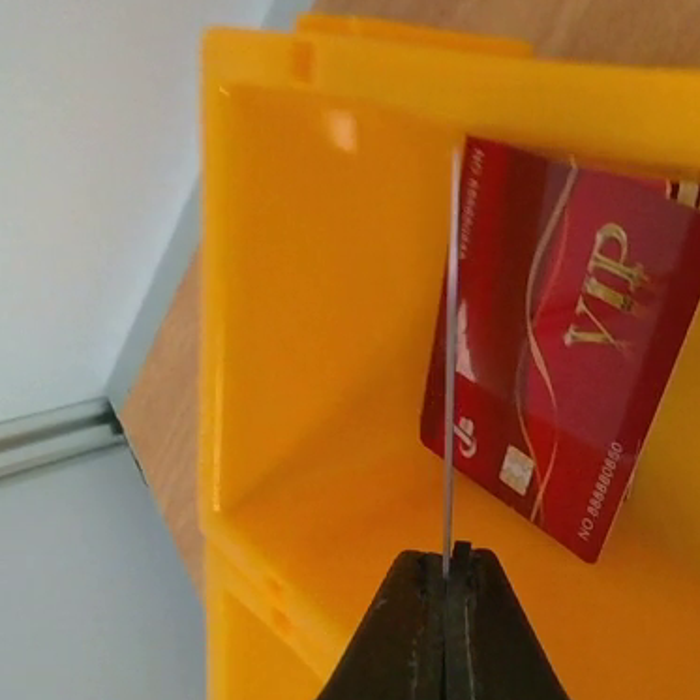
### teleop check: sideways distance from claw to the red credit card at (586, 267)? Use centimeters.
2.9 to the right

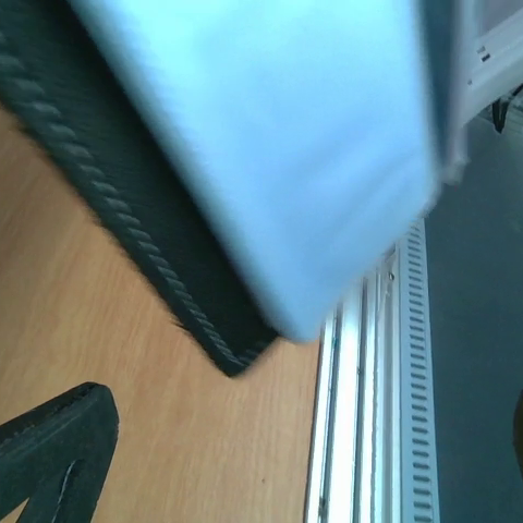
### teleop check: sideways distance from claw to the stitched black cover at (29, 48)? Use centimeters.
3.3 to the left

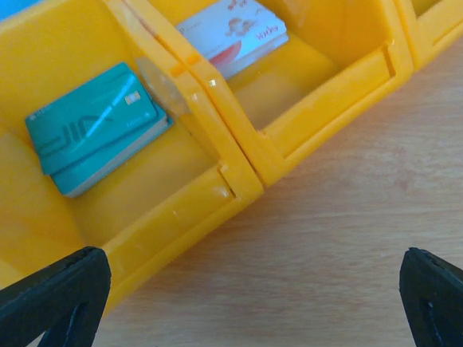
### teleop check: sideways distance from claw to the yellow bin at (344, 57)? Use centimeters.
6.3 to the right

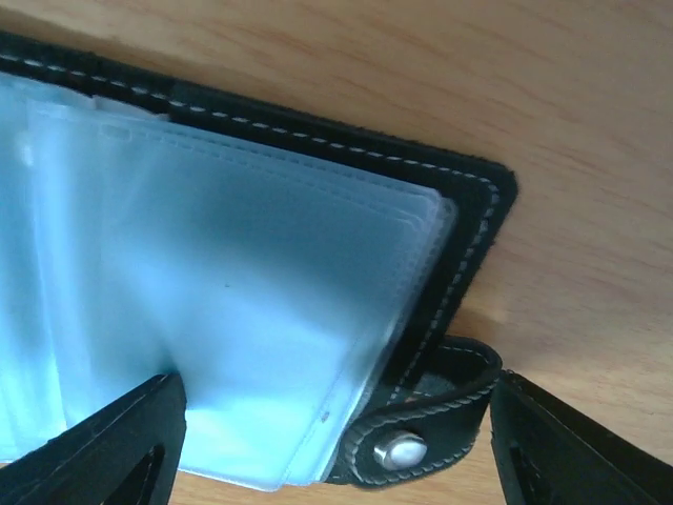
### teleop check: sideways distance from claw to the card holder at (365, 230)? Use centimeters.
0.5 to the right

